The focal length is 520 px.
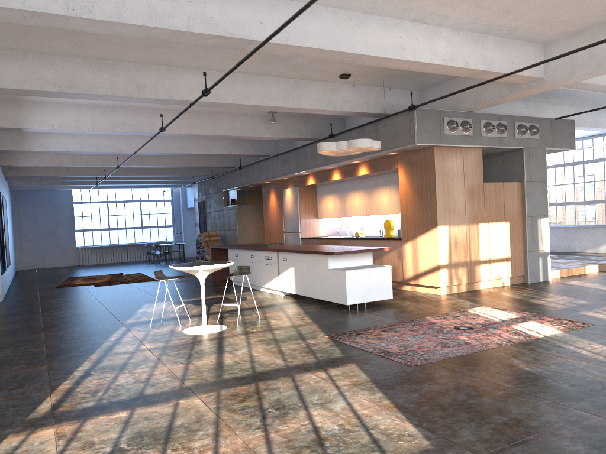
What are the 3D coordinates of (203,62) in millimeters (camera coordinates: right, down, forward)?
(-1856, -2678, 7961)

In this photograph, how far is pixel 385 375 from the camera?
485 cm

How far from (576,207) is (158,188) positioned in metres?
19.2

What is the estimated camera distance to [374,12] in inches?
251

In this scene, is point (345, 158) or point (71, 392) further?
point (345, 158)

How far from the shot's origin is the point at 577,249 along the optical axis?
56.9 ft

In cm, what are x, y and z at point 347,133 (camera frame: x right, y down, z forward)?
(46, -220, 1104)

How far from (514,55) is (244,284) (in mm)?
7719

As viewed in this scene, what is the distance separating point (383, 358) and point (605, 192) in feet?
45.5

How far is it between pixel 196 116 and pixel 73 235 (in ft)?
53.3

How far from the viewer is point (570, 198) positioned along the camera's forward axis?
57.2 feet

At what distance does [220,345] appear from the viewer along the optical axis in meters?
6.44

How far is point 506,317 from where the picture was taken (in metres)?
7.11

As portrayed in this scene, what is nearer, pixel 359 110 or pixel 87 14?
pixel 87 14

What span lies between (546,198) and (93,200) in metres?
21.2

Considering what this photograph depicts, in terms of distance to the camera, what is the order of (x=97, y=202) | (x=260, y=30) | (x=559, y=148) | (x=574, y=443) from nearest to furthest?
(x=574, y=443), (x=260, y=30), (x=559, y=148), (x=97, y=202)

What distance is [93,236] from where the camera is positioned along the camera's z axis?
25055 millimetres

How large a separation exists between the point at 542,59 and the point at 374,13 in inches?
122

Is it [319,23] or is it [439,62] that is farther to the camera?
[439,62]

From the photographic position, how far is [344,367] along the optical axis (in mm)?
5193

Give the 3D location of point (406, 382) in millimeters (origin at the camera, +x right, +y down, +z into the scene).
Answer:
(713, 1271, 4611)

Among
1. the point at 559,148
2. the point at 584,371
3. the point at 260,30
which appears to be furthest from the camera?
the point at 559,148

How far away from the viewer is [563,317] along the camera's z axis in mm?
7066
